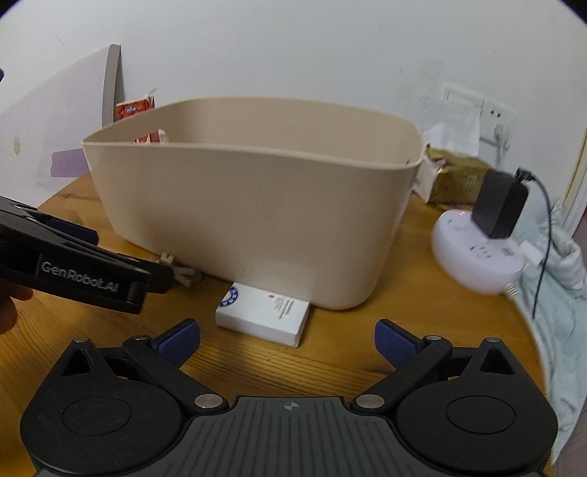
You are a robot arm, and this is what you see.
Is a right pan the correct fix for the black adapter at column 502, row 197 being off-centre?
Yes.

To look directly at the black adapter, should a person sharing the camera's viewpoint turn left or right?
Right.

